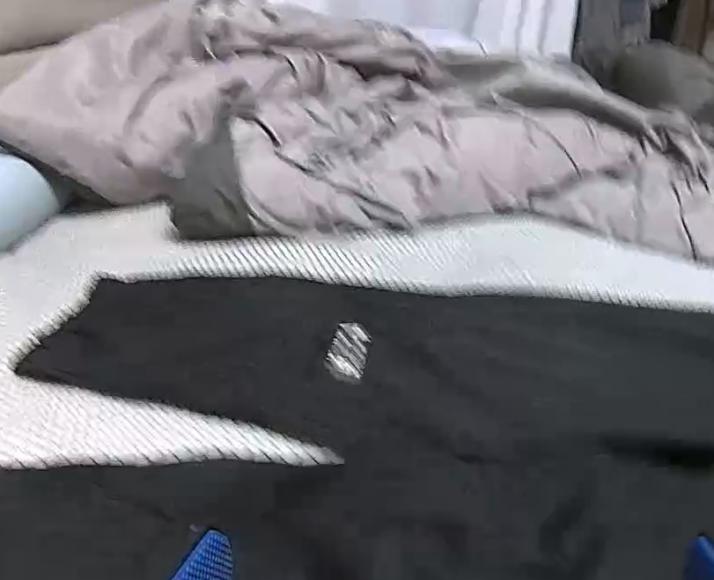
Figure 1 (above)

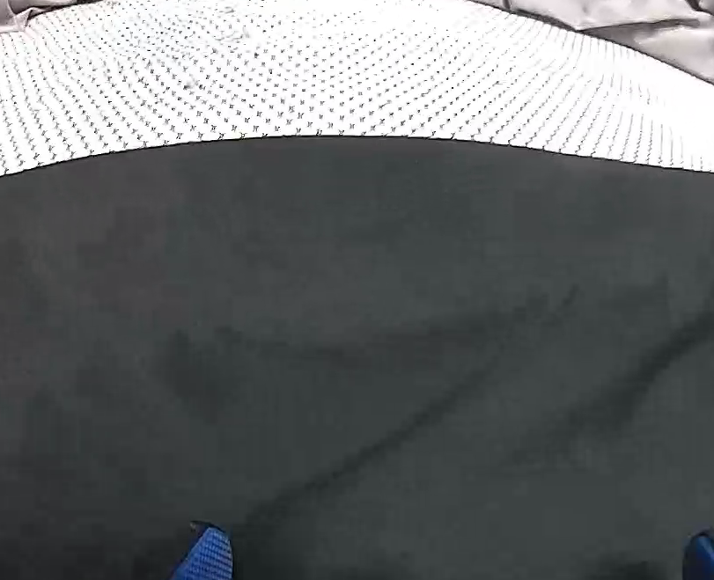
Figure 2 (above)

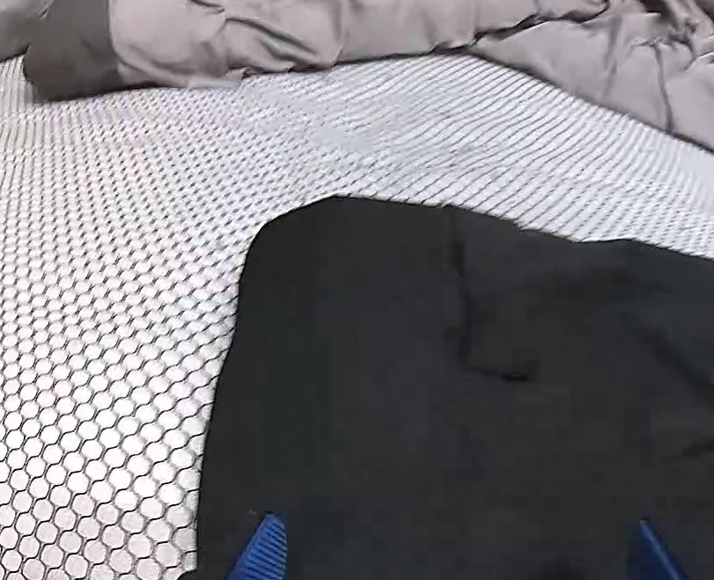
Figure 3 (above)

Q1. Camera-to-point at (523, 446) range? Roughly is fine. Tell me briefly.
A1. Roughly 22 cm.

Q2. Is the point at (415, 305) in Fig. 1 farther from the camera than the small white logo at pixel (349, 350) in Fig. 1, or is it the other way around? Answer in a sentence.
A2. The point at (415, 305) in Fig. 1 is deeper.

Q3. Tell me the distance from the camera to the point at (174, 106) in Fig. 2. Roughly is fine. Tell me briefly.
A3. About 28 cm from the camera.

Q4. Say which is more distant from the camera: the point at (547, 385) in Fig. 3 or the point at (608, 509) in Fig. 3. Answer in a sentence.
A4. The point at (547, 385) in Fig. 3 is farther.

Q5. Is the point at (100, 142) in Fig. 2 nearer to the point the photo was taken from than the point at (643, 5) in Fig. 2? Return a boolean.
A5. True

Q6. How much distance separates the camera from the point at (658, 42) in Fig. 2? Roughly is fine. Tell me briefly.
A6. Maybe 50 cm.

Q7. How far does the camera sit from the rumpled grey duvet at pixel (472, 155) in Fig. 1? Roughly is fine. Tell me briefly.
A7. About 76 cm from the camera.

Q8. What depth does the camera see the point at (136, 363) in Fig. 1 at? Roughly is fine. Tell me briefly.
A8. Maybe 41 cm.

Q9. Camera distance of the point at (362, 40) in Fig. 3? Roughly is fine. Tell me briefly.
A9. Close to 55 cm.

